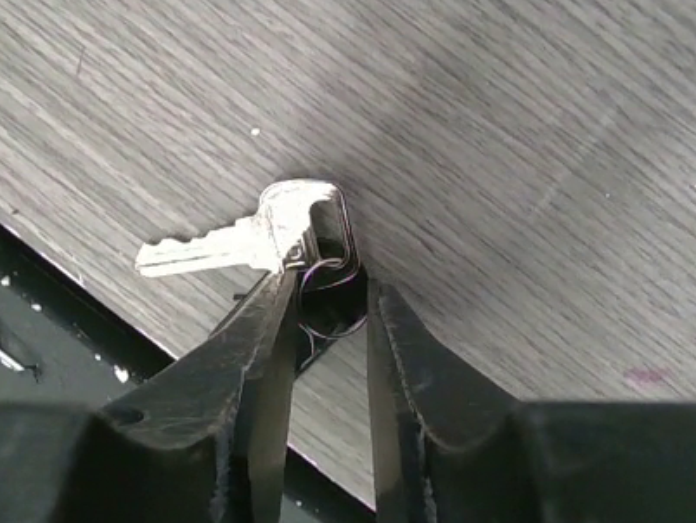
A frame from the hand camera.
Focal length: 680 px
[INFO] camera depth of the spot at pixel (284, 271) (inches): 6
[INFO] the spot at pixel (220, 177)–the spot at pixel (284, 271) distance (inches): 1
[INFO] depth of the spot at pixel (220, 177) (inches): 6
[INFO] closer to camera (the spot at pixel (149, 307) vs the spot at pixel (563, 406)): spot at pixel (563, 406)
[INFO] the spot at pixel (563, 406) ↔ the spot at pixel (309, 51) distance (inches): 5
